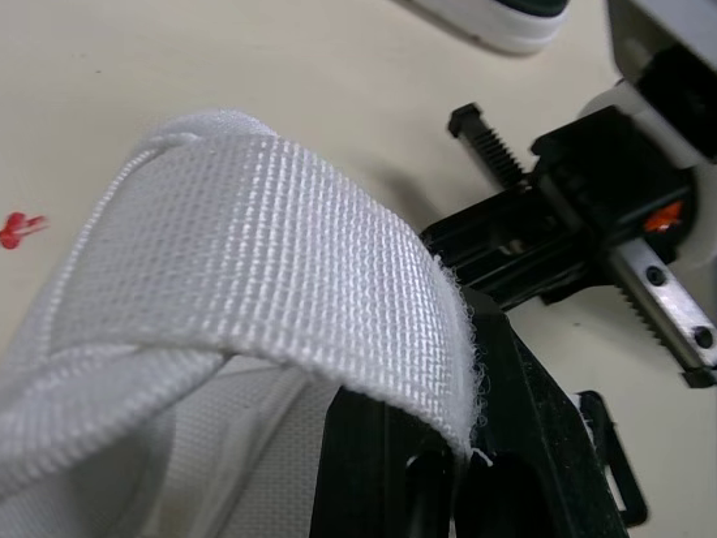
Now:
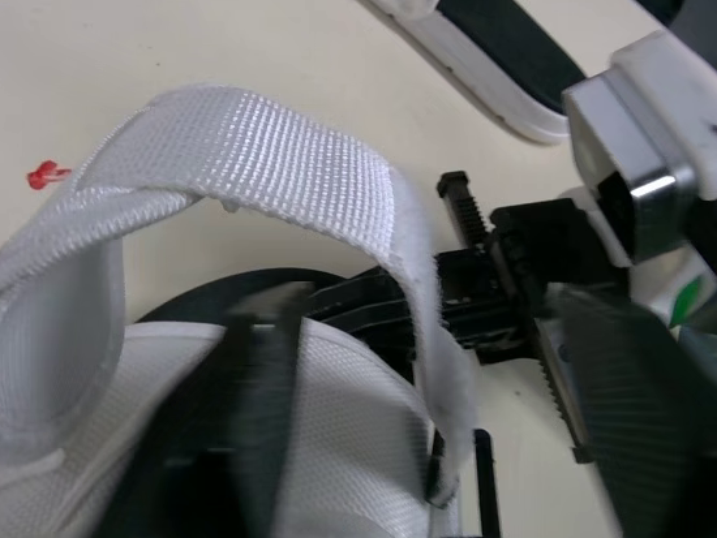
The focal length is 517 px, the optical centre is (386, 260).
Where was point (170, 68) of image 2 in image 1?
[112, 72]
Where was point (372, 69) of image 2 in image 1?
[328, 18]
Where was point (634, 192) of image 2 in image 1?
out of view
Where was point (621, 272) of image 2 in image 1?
[688, 175]
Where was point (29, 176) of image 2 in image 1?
out of view
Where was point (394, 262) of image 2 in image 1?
moved
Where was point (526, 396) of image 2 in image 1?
[587, 325]
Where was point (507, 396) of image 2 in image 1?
[570, 330]
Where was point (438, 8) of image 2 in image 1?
out of view
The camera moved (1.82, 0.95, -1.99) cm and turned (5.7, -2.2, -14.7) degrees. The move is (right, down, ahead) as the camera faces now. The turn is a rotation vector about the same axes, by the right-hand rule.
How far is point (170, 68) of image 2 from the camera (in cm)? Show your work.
Same point in image 1: (112, 72)
Lens distortion: small
Without the rotation = (112, 72) rotated by (-5.7, 2.2, 14.7) degrees = (193, 74)
Disparity in x = 193 - 170 = 23 px
Pixels from centre = 193 - 386 = -193 px
Depth = (focal length * move right - pixels from centre * move ahead) / disparity = (517 * 1.82 - (-193) * (-1.99)) / 23 = (940.94 - 384.07) / 23 = 556.87 / 23 = 24.2 cm
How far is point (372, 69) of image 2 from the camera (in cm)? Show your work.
Same point in image 1: (328, 18)
Lens distortion: small
Without the rotation = (328, 18) rotated by (-5.7, 2.2, 14.7) degrees = (404, 74)
Disparity in x = 404 - 372 = 32 px
Pixels from centre = 404 - 386 = 18 px
Depth = (focal length * move right - pixels from centre * move ahead) / disparity = (517 * 1.82 - 18 * (-1.99)) / 32 = (940.94 - (-35.82)) / 32 = 976.76 / 32 = 30.5 cm
